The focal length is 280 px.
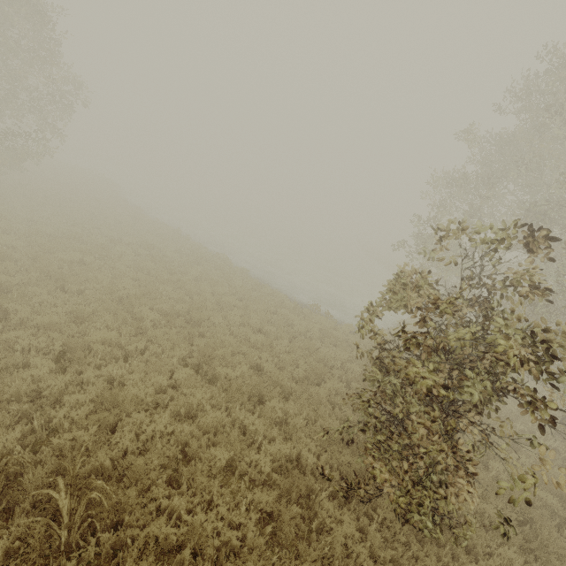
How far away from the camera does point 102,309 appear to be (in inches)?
364

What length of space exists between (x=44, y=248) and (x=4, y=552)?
38.2 feet

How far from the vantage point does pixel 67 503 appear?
3.73 metres

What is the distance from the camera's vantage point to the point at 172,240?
2012cm

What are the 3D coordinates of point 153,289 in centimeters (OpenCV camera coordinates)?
(-533, 27, 1165)

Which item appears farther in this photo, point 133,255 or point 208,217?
point 208,217

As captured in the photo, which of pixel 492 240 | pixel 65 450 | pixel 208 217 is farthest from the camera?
pixel 208 217

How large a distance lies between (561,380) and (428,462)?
2.31 metres

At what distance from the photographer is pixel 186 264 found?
15578 millimetres

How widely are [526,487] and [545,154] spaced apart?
1438 centimetres

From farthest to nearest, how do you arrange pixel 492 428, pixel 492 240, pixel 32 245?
1. pixel 32 245
2. pixel 492 428
3. pixel 492 240

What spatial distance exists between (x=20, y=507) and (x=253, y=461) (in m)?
3.69

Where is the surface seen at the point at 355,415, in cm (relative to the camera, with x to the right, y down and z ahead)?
(213, 392, 838)

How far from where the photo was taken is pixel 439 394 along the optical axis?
374 centimetres

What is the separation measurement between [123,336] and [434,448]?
8184 millimetres

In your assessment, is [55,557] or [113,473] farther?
[113,473]

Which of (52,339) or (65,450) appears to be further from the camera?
(52,339)

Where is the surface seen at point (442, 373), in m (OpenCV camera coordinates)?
(2.28, 1.30, 4.05)

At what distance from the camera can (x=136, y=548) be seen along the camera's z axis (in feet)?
13.8

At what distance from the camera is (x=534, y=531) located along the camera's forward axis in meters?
6.36

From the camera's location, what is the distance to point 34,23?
13.1 m
